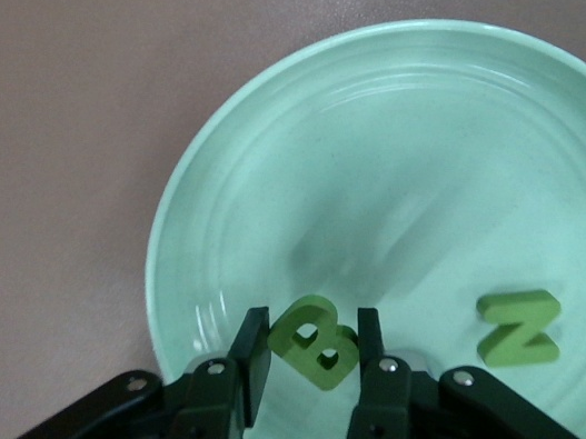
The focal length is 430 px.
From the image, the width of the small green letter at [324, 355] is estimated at 1.2 inches.
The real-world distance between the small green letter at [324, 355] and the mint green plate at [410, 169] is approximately 3.0 inches.
